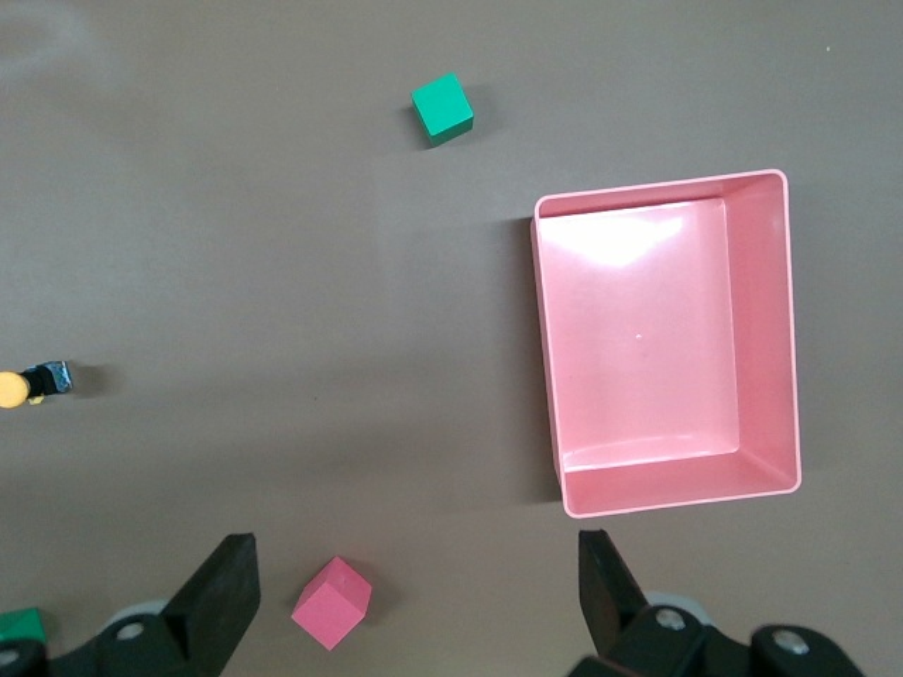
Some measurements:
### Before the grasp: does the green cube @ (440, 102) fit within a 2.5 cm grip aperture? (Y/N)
N

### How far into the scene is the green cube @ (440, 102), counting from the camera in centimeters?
55.6

